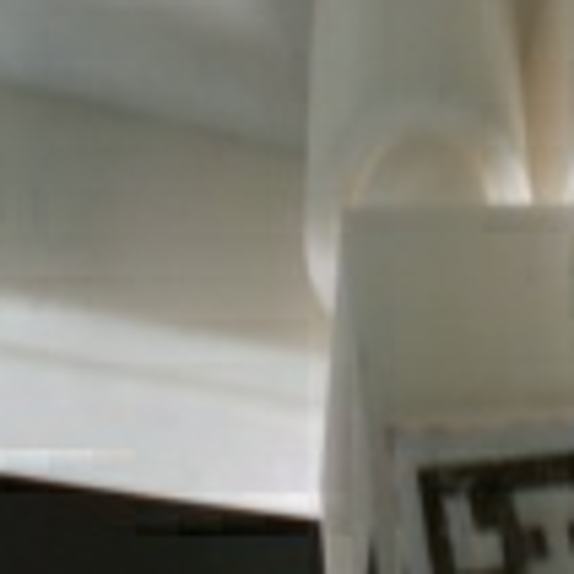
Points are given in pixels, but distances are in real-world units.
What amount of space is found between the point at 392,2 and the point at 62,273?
56mm

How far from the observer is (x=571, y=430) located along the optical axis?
88 mm

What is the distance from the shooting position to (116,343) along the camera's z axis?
13.6cm

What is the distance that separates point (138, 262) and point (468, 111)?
0.184ft

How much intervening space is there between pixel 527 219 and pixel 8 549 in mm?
167

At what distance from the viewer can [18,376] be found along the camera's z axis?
0.464 feet

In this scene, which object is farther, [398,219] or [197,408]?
[197,408]

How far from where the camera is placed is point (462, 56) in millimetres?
113

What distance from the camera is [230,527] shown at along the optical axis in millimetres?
219

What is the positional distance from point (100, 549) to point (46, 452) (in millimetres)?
80

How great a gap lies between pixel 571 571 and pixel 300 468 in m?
0.072

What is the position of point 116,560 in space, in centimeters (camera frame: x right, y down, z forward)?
(-4.3, 4.0, 22.8)

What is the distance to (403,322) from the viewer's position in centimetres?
9.4

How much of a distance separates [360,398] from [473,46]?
0.125 ft

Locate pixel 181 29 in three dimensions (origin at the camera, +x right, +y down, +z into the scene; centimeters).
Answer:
(-1.7, -2.3, 14.0)

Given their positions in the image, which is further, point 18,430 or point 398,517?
point 18,430

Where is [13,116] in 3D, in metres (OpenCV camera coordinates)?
(-0.044, -0.015, 0.146)

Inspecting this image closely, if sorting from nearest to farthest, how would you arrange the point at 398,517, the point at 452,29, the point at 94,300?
1. the point at 398,517
2. the point at 452,29
3. the point at 94,300

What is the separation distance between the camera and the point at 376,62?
0.373 feet

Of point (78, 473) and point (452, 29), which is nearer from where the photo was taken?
point (452, 29)

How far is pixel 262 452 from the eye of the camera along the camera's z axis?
147 millimetres

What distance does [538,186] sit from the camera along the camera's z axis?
0.125 meters

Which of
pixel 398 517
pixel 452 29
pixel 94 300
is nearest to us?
pixel 398 517
